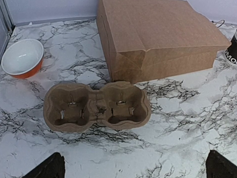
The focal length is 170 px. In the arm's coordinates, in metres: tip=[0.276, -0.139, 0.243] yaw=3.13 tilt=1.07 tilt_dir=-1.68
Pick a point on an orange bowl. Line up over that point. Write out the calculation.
Orange bowl: at (22, 57)
Spot straight below the gripper: (115, 176)
Gap right in the picture: about -0.263 m
Gap up in the picture: about 0.253 m
Picture right, in the arm's axes = (cos(yaw), sin(yaw)) = (cos(3.13), sin(3.13)) = (-1.000, 0.012)
Picture up, in the arm's axes = (-sin(yaw), cos(yaw)) = (-0.012, -1.000)
Move = gap right * picture right + gap up * picture up = -0.263 * (-1.000, 0.012) + 0.253 * (-0.012, -1.000) = (0.260, -0.256) m
New position = tip + move = (0.276, -0.139) + (0.260, -0.256) = (0.536, -0.395) m
Distance to move = sqrt(0.260^2 + (-0.256)^2) = 0.365 m
Already lined up (within 0.02 m)? 0.365 >= 0.02, so no
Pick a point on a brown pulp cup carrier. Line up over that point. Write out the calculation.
Brown pulp cup carrier: at (96, 111)
Spot straight below the gripper: (115, 176)
Gap right in the picture: about -0.042 m
Gap up in the picture: about 0.118 m
Picture right, in the arm's axes = (cos(yaw), sin(yaw)) = (cos(3.13), sin(3.13)) = (-1.000, 0.012)
Picture up, in the arm's axes = (-sin(yaw), cos(yaw)) = (-0.012, -1.000)
Move = gap right * picture right + gap up * picture up = -0.042 * (-1.000, 0.012) + 0.118 * (-0.012, -1.000) = (0.041, -0.119) m
New position = tip + move = (0.276, -0.139) + (0.041, -0.119) = (0.317, -0.258) m
Distance to move = sqrt(0.041^2 + (-0.119)^2) = 0.126 m
Already lined up (within 0.02 m)? 0.126 >= 0.02, so no
